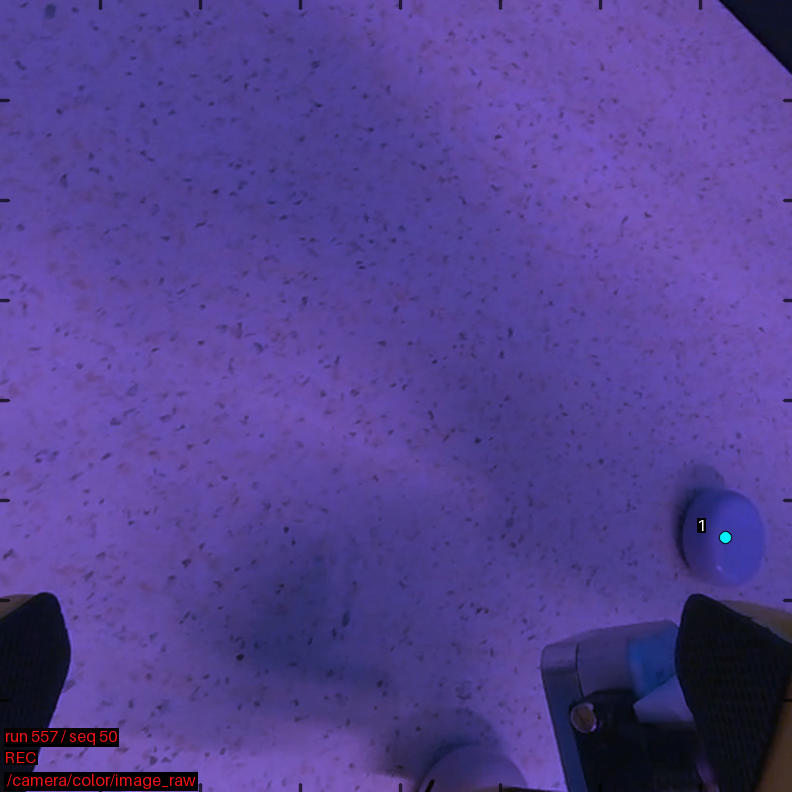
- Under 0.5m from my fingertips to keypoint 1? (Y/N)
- Y.
